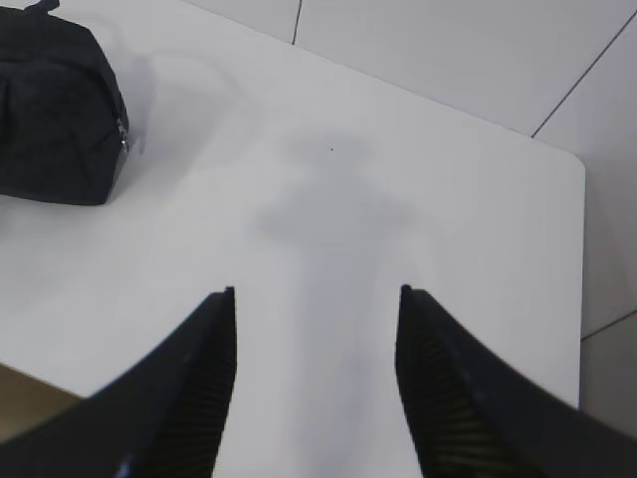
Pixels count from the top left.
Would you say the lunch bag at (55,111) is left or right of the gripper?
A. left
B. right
A
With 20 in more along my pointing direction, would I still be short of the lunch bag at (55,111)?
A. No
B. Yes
A
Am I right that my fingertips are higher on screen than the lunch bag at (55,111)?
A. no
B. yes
A
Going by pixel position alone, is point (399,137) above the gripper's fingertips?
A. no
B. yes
B
